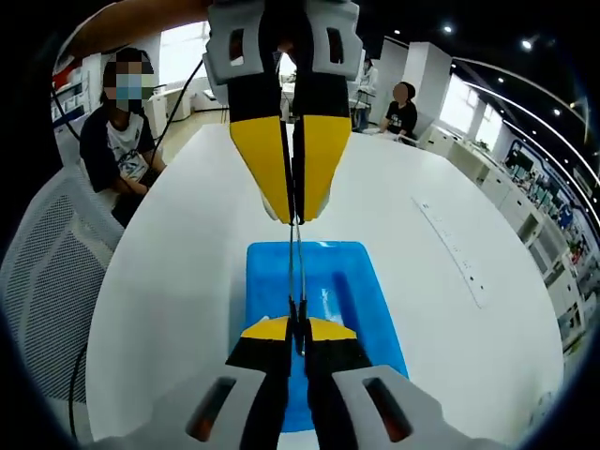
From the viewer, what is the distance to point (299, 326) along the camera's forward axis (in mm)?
113

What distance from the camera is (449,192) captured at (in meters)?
0.489

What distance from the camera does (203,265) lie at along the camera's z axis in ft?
0.717

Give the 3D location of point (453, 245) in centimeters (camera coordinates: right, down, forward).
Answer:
(30.5, 3.2, 31.3)

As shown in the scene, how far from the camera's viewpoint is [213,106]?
344.4cm

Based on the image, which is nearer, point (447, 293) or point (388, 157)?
point (447, 293)

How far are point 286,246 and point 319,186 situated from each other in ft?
0.383

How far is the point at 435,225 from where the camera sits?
34.7 cm

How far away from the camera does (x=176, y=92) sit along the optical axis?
250.4cm

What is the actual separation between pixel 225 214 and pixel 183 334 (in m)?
0.185

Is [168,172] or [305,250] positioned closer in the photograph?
[305,250]

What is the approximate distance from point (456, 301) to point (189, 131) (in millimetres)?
3466

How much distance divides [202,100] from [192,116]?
0.454m

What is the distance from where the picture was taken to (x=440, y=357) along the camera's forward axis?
0.530 ft

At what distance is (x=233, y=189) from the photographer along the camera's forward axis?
1.095 feet

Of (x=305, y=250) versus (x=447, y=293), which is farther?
(x=447, y=293)

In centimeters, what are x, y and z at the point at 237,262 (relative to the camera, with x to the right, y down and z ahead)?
(-7.8, 4.1, 23.0)
